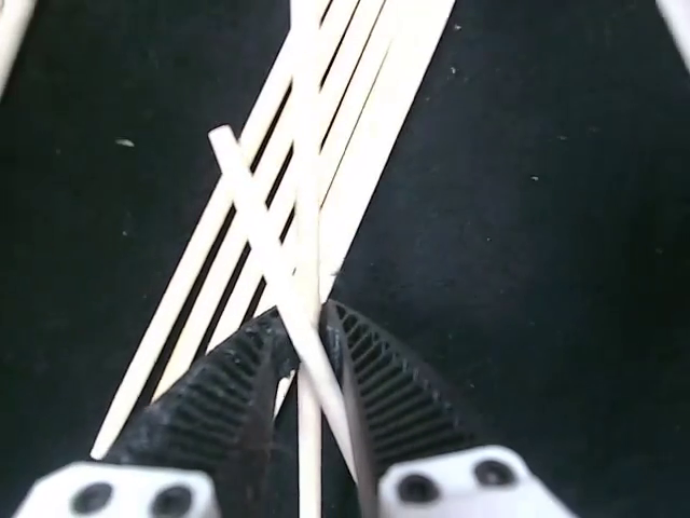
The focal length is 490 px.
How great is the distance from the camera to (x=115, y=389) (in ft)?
0.502

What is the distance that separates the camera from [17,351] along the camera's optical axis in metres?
0.150

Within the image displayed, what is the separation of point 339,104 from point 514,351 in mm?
94

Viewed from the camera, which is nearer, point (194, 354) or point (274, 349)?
point (274, 349)

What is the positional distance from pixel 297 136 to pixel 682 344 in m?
0.139

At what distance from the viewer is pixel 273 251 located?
138mm

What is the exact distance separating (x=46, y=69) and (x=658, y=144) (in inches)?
6.97

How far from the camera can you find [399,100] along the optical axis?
0.140 meters

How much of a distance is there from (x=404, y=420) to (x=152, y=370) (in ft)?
0.302

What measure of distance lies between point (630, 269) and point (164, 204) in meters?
0.143

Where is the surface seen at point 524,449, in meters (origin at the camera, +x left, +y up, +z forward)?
(-0.061, -0.065, 0.162)

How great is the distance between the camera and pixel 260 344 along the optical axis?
0.116 metres

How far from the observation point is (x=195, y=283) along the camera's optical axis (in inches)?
5.82

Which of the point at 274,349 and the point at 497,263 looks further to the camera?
the point at 497,263

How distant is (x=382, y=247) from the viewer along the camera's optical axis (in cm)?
14.8

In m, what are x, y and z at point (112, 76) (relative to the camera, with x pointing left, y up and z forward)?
(0.063, 0.049, 0.137)

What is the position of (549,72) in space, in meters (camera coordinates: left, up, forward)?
(-0.060, 0.051, 0.141)

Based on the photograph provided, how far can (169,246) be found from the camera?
146mm

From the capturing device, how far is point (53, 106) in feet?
0.452

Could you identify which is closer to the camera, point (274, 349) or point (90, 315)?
point (274, 349)

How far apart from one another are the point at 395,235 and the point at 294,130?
0.043m
